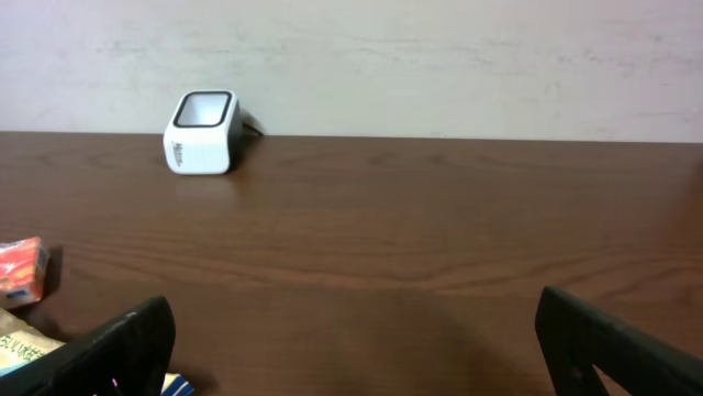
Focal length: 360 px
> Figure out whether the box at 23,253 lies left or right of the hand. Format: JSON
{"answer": "left"}
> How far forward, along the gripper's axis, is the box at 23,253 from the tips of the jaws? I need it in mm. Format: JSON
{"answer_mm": 197}
